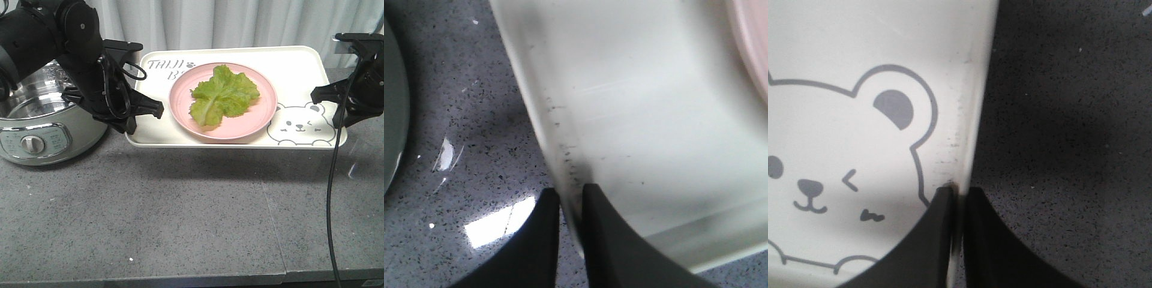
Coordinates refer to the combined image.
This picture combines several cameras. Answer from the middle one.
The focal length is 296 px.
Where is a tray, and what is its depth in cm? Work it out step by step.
Location: (636, 120)
Endpoints: (543, 154), (751, 81)
Size in the image = √((751 - 543)² + (154 - 81)²) = 220 px
Actual size ≈ 10.2 cm
Depth = focal length × actual size / size in the image = 296 × 10.2 / 220 = 13.7 cm
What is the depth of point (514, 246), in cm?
7.5
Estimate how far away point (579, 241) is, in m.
0.143
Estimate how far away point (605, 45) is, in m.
0.135
